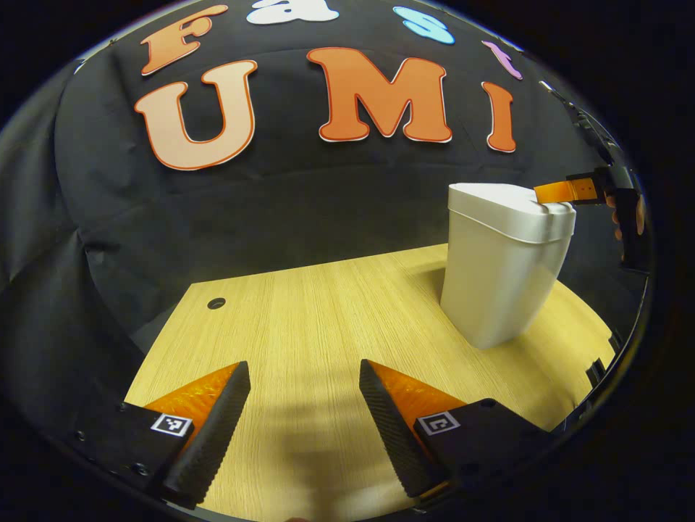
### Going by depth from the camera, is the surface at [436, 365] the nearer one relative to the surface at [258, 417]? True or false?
false

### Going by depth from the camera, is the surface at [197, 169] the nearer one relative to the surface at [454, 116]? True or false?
true

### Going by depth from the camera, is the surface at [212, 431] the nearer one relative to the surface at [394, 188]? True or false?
true

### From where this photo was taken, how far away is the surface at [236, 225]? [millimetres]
531

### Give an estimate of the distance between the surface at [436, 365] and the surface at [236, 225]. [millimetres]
554

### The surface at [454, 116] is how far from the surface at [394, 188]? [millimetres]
324

